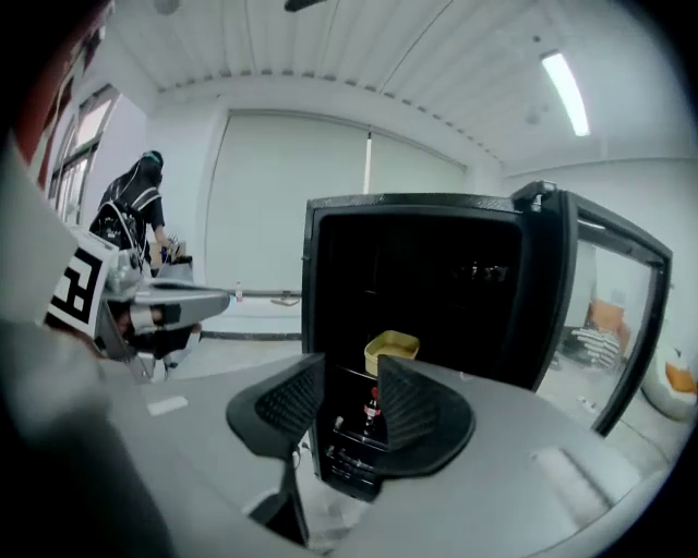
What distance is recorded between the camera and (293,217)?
1625mm

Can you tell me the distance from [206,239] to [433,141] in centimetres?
303.7

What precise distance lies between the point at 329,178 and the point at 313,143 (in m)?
0.468

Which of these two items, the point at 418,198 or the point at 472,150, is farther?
the point at 472,150

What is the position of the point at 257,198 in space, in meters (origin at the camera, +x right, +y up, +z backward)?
(-0.964, 0.808, -1.488)

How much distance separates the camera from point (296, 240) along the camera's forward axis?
1.665 metres

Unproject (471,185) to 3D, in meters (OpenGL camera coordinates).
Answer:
(1.891, 1.419, -2.036)

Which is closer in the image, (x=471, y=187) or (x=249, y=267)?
(x=249, y=267)

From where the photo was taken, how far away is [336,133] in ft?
5.133

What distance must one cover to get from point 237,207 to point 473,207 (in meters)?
1.940

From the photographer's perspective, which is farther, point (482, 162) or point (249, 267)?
point (482, 162)

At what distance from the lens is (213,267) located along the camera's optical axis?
1432 millimetres

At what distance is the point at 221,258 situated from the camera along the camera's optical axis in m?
1.452

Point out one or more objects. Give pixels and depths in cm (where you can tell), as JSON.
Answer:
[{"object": "small red-labelled bottle", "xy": [372, 405], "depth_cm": 42.8}, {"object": "container", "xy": [392, 352]}]

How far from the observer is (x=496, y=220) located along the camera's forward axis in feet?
0.540

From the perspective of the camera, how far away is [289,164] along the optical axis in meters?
1.513

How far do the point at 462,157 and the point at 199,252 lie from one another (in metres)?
3.655

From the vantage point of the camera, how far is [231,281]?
4.936 ft
